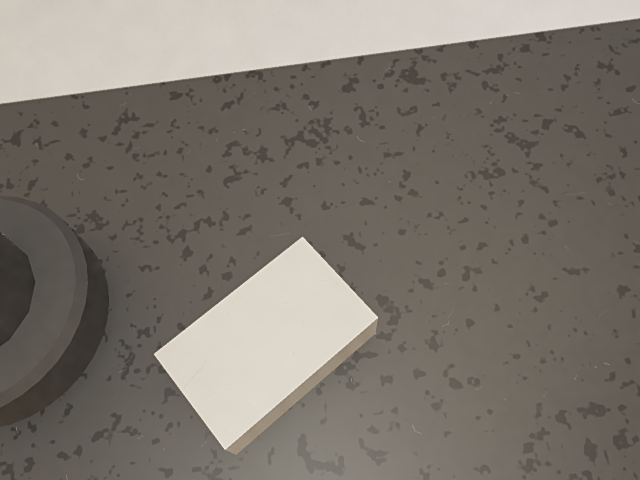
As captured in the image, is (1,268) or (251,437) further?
(251,437)

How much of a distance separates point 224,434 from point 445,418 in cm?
10.0

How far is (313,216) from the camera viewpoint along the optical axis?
1.041ft

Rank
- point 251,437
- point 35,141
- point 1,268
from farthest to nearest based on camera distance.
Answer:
point 35,141, point 251,437, point 1,268

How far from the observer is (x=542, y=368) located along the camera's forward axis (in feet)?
0.920

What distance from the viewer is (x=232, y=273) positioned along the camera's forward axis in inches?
12.05

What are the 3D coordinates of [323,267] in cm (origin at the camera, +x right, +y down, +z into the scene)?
(0.2, 1.3, 27.6)

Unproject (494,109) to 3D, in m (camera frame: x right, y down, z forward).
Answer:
(0.100, -0.075, 0.340)

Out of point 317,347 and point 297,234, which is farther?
point 297,234

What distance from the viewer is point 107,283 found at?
11.89 inches

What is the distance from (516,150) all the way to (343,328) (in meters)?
0.147

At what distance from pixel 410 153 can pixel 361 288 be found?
0.084 meters

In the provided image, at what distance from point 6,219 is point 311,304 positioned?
0.497 ft

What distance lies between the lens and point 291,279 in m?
0.274

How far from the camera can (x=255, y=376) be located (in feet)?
0.842

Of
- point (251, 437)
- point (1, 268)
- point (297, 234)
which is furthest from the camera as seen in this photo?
point (297, 234)

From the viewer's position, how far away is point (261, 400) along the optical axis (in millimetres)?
253

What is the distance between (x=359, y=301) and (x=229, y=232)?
87mm

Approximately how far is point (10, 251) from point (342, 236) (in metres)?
0.155

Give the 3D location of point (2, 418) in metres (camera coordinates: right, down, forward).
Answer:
(-0.141, 0.079, 0.264)

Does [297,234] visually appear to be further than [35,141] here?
No

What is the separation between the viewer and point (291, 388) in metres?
0.254

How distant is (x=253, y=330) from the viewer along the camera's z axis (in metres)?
0.265
